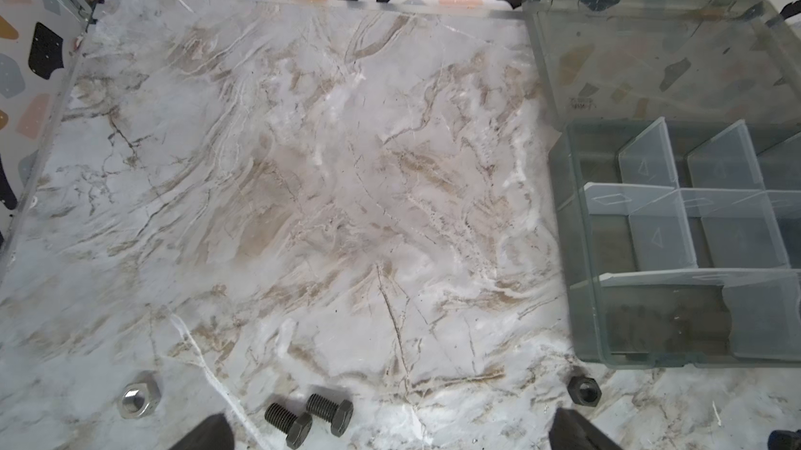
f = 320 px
[request] Lateral shift needed to align the end effector with the black hex nut located at (x=584, y=391)? No need to be exact.
[reply] Right 6 inches
[request] Lateral shift needed to align the end effector with the silver nut located at (x=137, y=403)? No need to be exact.
[reply] Left 8 inches
[request] Lateral shift needed to align the end effector with the smoky-grey organizer box located at (x=710, y=220)? No need to be exact.
[reply] Right 12 inches
[request] How far should I advance the hand so its fingertips are level with the smoky-grey organizer box located at (x=710, y=220)? No need to be exact.
[reply] 9 inches
[request] I'd like the distance from the camera to the black hex nut located at (x=584, y=391). No need to be exact.
[reply] 11 inches
[request] In the approach direction, what's the distance between the fingertips and the silver nut located at (x=137, y=403)? No need to be exact.
[reply] 5 inches
